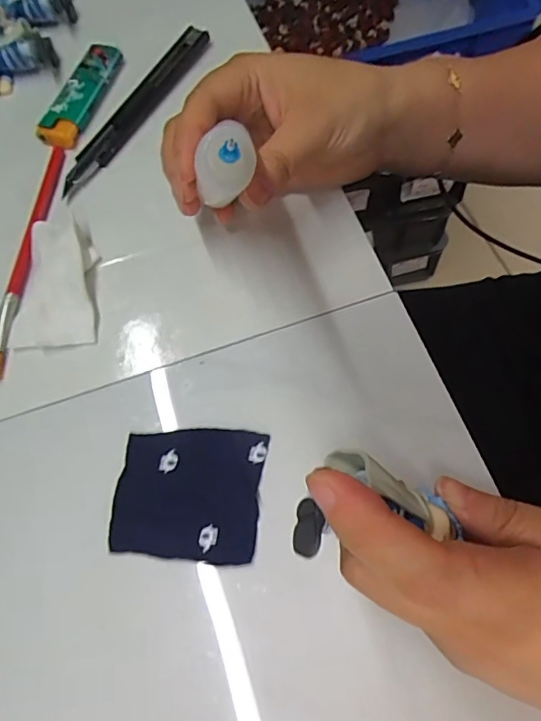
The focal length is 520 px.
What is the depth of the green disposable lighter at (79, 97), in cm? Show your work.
Endpoints: (110, 45), (50, 146)
Actual span ≈ 7.1 cm
Apparent span = sqrt((110 - 50)^2 + (146 - 45)^2) = 117 px
Distance = focal length * actual span / apparent span = 520 * 7.1 / 117 = 31.6 cm
